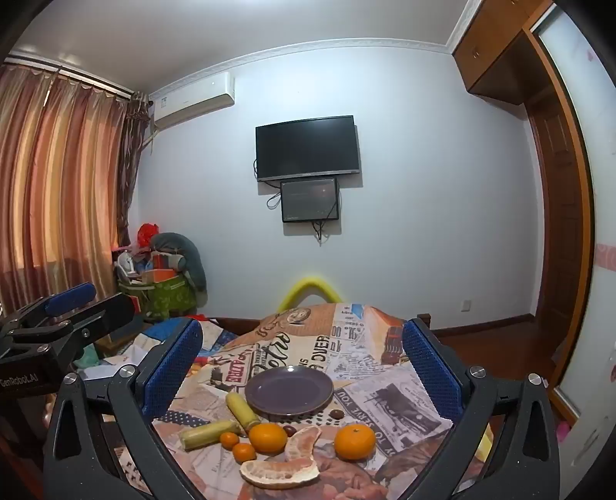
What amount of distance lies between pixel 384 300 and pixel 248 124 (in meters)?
1.744

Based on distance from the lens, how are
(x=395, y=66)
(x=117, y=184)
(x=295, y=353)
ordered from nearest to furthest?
(x=295, y=353) < (x=395, y=66) < (x=117, y=184)

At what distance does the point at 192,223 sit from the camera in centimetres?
187.6

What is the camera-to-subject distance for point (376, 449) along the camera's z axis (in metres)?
0.285

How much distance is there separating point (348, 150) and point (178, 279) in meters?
1.605

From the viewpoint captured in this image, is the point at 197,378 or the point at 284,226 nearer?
the point at 197,378

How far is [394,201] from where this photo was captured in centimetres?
157.5

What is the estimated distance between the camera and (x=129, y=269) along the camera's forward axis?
5.398 feet

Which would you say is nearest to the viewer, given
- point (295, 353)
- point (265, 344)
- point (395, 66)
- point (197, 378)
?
point (197, 378)

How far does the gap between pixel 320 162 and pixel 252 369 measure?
138.5 centimetres

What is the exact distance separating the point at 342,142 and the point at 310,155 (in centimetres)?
24.4

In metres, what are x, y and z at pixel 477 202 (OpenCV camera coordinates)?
(1.372, -0.407, 1.446)

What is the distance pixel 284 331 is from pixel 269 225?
3.619 ft

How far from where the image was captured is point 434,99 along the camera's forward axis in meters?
1.379

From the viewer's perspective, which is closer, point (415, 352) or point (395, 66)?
point (415, 352)

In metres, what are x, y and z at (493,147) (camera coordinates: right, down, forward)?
(1.590, -0.892, 1.335)

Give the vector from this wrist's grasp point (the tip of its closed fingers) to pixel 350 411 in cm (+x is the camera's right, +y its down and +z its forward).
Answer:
(9.7, 27.7, 26.7)

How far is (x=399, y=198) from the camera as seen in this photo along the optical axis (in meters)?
1.565

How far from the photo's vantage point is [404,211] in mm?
1571

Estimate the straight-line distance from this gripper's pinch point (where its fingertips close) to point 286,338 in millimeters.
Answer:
660

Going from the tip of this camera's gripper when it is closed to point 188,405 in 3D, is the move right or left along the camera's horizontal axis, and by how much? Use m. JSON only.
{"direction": "left", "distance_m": 0.241}

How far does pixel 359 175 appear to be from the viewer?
159.2 cm

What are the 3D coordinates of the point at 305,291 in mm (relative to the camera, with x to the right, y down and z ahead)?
(35, 266, 1754)

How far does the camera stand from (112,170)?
5.141 ft

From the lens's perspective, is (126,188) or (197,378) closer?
(197,378)

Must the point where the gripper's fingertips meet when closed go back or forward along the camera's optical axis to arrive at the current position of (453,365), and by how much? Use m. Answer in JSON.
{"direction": "back", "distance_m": 0.057}

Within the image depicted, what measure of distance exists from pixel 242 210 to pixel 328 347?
1.372 meters
